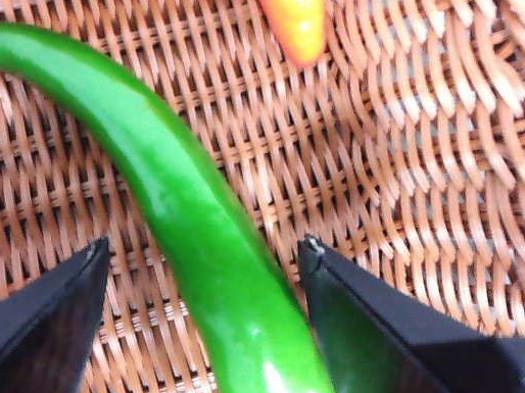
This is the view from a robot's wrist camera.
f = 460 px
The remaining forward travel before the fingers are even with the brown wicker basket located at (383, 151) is 24 mm.
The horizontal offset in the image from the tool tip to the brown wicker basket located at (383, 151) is 57 mm right.
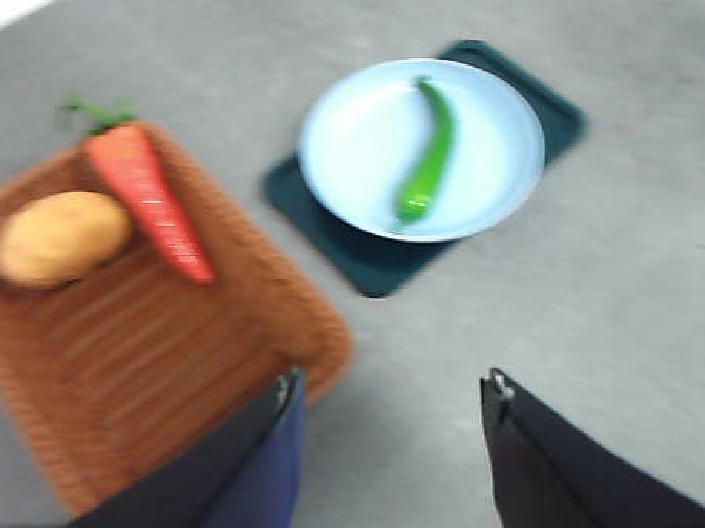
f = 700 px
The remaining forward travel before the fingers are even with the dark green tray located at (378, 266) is 406 mm.
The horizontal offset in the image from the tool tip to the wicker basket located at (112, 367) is 205 mm left.
